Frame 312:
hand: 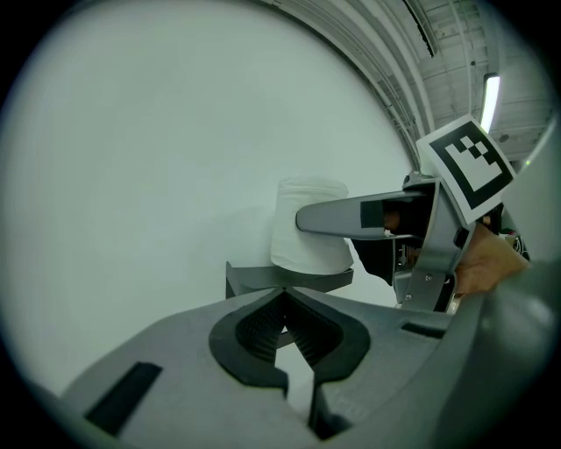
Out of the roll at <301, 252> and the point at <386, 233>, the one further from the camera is the roll at <301, 252>.
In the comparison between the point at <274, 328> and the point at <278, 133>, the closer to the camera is the point at <274, 328>.
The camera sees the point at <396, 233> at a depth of 86 mm.
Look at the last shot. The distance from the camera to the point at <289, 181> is 135 mm.
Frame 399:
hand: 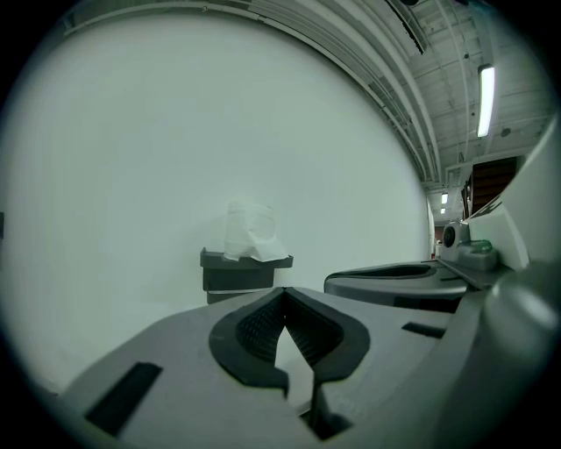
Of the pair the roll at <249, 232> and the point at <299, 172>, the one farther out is the point at <299, 172>.
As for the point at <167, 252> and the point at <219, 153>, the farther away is the point at <219, 153>.
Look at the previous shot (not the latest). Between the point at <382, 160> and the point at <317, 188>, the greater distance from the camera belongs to the point at <382, 160>.
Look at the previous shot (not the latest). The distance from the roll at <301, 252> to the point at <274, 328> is 72 mm.
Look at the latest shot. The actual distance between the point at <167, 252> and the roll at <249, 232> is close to 192 mm.
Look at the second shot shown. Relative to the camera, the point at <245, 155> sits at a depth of 310 mm.
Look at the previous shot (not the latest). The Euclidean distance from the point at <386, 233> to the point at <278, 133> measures 247 mm.
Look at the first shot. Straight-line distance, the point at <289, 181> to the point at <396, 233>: 111 mm.
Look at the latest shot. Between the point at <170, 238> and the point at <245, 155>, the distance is 261 mm.
